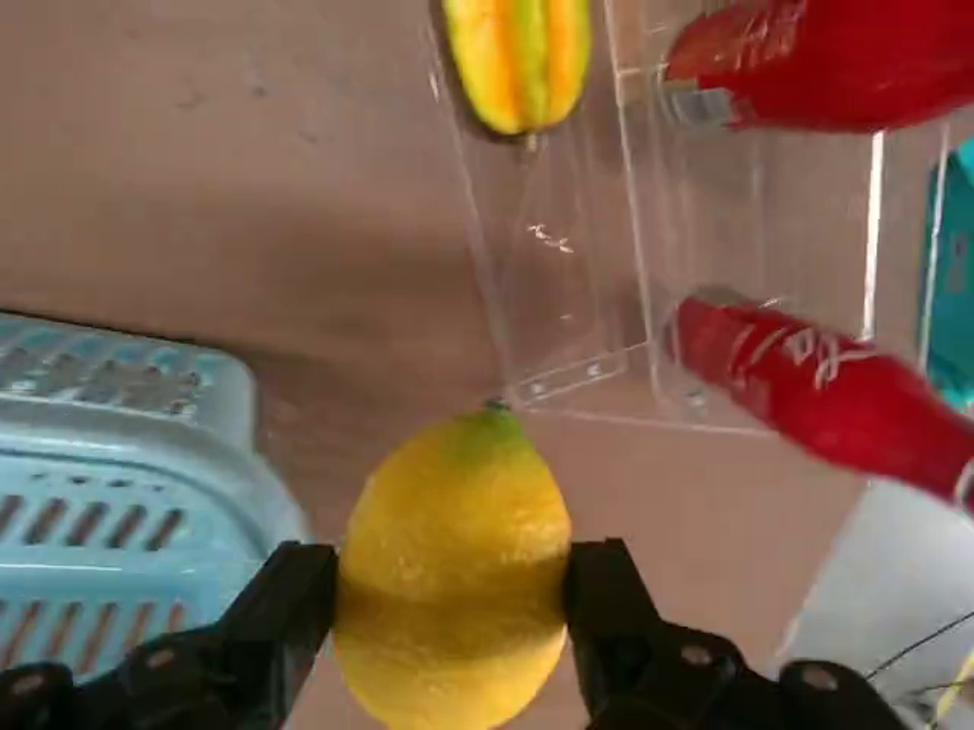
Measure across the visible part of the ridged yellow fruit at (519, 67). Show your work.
Physical size ~ 6.5 cm
Opposite edges: (457, 67), (586, 67)
Size in the image = 586 - 457 = 129 px
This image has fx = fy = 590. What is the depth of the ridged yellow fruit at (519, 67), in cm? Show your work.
Depth = focal length * physical size / size in the image = 590 * 6.5 / 129 = 29.7 cm
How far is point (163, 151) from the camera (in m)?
0.305
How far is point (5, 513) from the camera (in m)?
0.348
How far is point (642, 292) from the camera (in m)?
0.405
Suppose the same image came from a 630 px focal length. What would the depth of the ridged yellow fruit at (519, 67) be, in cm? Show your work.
Depth = focal length * physical size / size in the image = 630 * 6.5 / 129 = 31.7 cm
